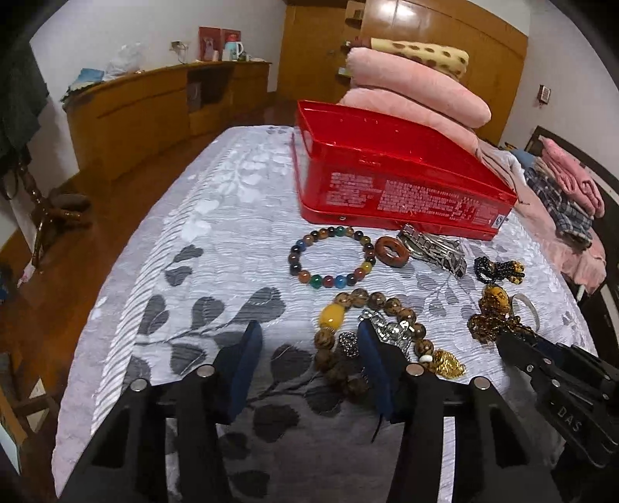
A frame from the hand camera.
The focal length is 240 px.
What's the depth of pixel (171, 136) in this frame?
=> About 128.8cm
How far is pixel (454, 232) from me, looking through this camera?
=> About 21.6cm
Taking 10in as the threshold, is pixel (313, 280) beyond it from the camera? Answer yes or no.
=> No
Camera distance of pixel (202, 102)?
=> About 156.9cm
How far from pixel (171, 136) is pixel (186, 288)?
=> About 171.8cm
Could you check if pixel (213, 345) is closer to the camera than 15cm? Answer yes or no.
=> Yes
